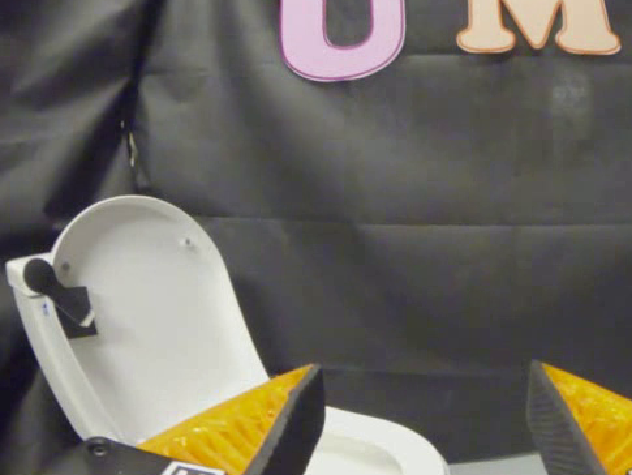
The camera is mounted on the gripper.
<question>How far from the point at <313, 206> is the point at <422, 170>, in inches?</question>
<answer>about 9.2 inches</answer>
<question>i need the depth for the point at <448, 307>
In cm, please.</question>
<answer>about 81.0 centimeters</answer>
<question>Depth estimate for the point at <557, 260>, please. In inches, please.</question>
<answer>about 28.5 inches</answer>
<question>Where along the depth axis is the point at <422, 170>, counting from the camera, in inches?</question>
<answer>about 30.4 inches</answer>
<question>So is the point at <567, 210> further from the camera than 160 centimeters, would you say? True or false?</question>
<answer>false</answer>
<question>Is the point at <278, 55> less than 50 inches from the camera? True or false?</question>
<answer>true</answer>
